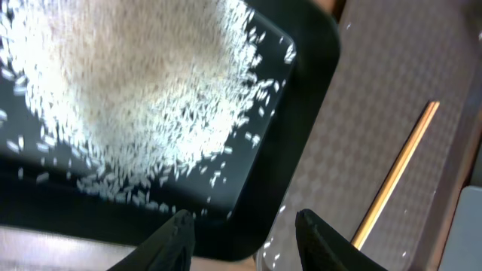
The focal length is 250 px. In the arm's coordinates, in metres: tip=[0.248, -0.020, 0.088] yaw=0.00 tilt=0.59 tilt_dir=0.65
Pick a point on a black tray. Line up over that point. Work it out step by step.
Black tray: at (47, 208)
Spot straight below the gripper: (179, 167)
Gap right in the picture ≈ -0.077 m
Gap up in the picture ≈ -0.013 m
Picture right, in the arm's axes = (cos(yaw), sin(yaw)) = (cos(0.00), sin(0.00)) = (1.000, 0.000)
Picture up, in the arm's axes = (-sin(yaw), cos(yaw)) = (0.000, 1.000)
Move = gap right * picture right + gap up * picture up = -0.077 * (1.000, 0.000) + (-0.013) * (0.000, 1.000) = (-0.077, -0.013) m
Target = tip + move = (0.248, -0.020) + (-0.077, -0.013) = (0.171, -0.033) m
Length of the move = sqrt((-0.077)^2 + (-0.013)^2) = 0.078 m
Lined up already (within 0.02 m)? 0.078 >= 0.02, so no
